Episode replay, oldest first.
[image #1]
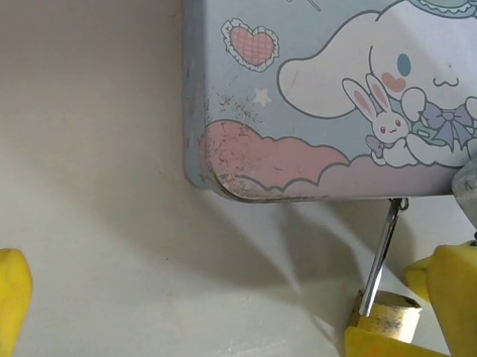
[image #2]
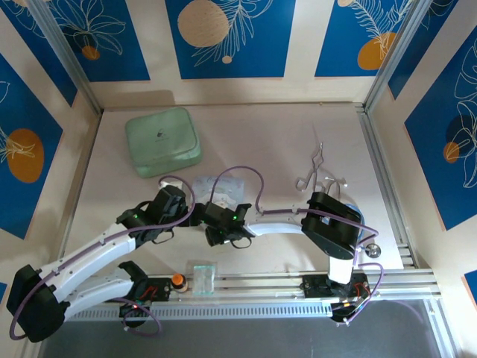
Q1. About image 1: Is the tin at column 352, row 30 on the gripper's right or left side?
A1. right

